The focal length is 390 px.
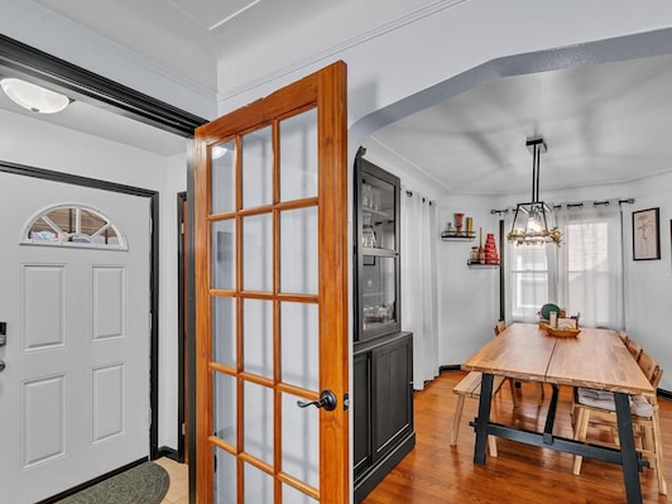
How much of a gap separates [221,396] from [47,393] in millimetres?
1349

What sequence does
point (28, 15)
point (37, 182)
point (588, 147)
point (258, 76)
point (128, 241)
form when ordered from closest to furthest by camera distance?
point (28, 15) < point (258, 76) < point (37, 182) < point (128, 241) < point (588, 147)

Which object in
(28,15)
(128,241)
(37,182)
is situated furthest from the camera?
(128,241)

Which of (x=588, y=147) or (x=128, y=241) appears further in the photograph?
(x=588, y=147)

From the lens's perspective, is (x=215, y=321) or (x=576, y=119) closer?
(x=215, y=321)

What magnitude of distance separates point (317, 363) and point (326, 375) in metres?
0.19

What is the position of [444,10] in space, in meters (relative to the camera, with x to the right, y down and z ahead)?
(0.38, -0.85, 1.36)

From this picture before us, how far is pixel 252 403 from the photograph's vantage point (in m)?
1.71

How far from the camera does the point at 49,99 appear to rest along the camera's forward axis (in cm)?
186

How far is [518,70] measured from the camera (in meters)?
1.31

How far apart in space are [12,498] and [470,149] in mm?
4044

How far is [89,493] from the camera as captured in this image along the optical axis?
2524 millimetres

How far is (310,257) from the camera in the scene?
1556mm

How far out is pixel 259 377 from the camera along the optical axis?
1645mm

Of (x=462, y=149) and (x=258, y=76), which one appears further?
(x=462, y=149)

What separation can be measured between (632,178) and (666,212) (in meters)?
0.57

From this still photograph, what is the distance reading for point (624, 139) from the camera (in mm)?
3177

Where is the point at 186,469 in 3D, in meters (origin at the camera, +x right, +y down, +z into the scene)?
(-1.08, 1.57, 2.82)

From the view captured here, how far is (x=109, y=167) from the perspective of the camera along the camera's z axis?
2.76 meters

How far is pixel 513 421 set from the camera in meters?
3.45

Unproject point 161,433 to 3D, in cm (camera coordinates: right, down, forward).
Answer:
(-134, 140, 302)

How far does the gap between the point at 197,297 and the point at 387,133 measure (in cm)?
197

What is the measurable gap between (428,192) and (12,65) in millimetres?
4188
